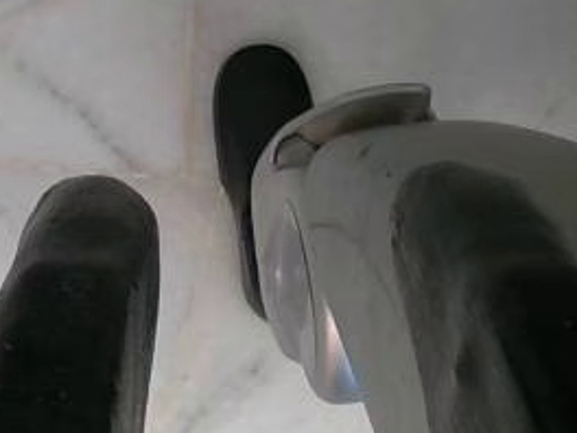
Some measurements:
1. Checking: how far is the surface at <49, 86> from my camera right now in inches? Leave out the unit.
23.7
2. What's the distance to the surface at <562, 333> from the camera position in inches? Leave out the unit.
2.7
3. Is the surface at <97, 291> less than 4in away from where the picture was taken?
yes
